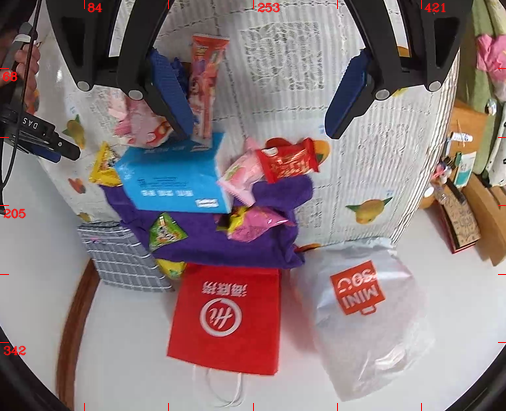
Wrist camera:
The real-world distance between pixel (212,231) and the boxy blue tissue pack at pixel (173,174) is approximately 199 mm.
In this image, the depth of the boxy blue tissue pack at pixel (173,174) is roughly 219 mm.
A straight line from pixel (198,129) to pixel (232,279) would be 330 mm long.
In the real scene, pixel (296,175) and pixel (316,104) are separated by 93 mm, point to point.
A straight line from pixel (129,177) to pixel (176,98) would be 198 mm long.
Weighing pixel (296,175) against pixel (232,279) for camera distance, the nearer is pixel (296,175).
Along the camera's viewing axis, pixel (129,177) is 231 mm out.
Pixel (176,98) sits 81 mm from the camera.
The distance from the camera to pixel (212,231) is 398 mm.
